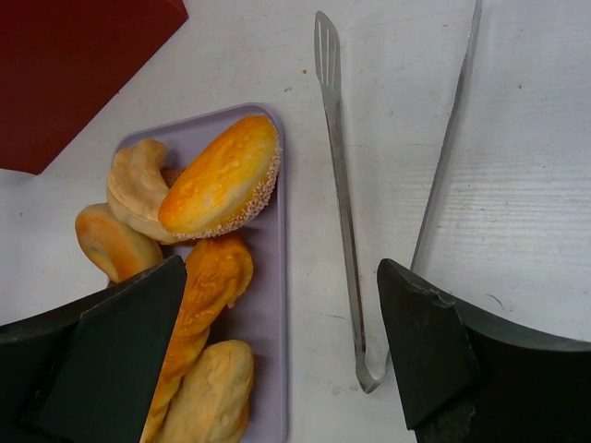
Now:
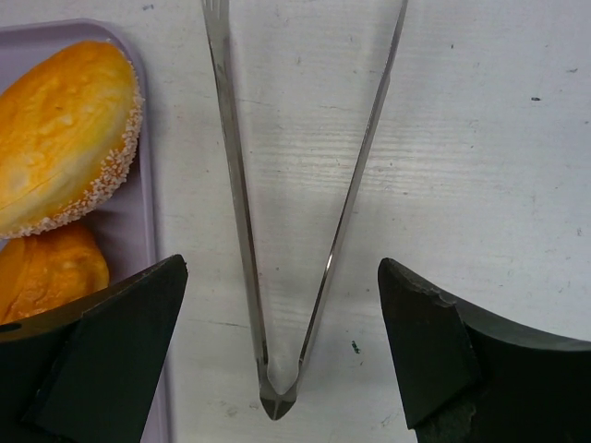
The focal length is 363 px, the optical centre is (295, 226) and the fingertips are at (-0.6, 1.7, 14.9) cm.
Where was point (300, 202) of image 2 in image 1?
[393, 219]
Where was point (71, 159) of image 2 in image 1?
[236, 187]
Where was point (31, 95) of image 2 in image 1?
[217, 150]
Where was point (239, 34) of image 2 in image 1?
[348, 99]
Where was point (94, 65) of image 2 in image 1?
[253, 129]
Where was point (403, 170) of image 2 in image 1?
[479, 190]
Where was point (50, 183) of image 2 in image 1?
[223, 202]
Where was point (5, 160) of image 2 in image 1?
[202, 188]
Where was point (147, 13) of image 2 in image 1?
[287, 93]
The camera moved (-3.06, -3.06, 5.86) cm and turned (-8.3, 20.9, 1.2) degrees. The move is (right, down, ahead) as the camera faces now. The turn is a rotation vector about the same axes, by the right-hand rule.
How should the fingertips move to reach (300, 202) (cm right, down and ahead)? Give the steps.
In image 1: (393, 219)
Lens distortion: small
Without the rotation = (393, 219) rotated by (8.3, -20.9, -1.2) degrees = (258, 166)
Shift in x = 258 − 300 = -42 px
Pixels from centre = 258 − 295 = -37 px
Depth = (focal length × move right − pixels from centre × move ahead) ÷ shift = (363 × (-3.06) − (-37) × 5.86) ÷ (-42) = (-1110.78 − (-216.82)) ÷ (-42) = -893.96 ÷ (-42) = 21.3 cm
Right of the camera = (x − centre x) × depth ÷ focal length = (300 − 295) × 21.3 ÷ 363 = 0.3 cm
Down from the camera = (y − centre y) × depth ÷ focal length = (202 − 226) × 21.3 ÷ 363 = -1.4 cm
Offset = (right, down, depth) − fingertips = (0.3, -1.4, 21.3) − (-0.6, 1.7, 14.9) = (0.9, -3.1, 6.4) cm
If I closed now, would that point be between the fingertips? no
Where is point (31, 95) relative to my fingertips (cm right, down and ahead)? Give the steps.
In image 1: (217, 150)
Lens distortion: small, but the shift is too small to rely on once the turn is undone
Depth by eye ≈ 16.5 cm
Right of the camera ≈ -12.2 cm
Down from the camera ≈ -6.1 cm
Offset = (right, down, depth) − fingertips = (-12.2, -6.1, 16.5) − (-0.6, 1.7, 14.9) = (-11.6, -7.8, 1.6) cm
If I closed now, would that point be between the fingertips? no
